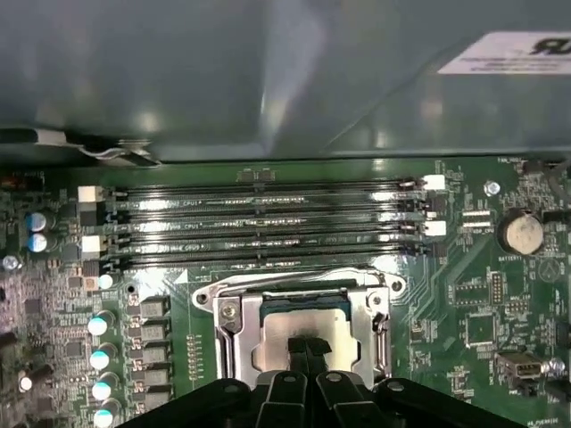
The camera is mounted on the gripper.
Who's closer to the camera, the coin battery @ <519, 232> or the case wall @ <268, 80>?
The case wall.

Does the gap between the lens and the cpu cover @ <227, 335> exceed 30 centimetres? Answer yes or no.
No.

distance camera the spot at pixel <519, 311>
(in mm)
183 millimetres.

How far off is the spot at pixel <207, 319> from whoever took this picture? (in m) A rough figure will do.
0.17 metres.

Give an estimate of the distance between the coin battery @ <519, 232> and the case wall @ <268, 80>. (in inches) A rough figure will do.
6 inches.

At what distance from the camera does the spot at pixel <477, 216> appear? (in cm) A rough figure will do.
18 centimetres.

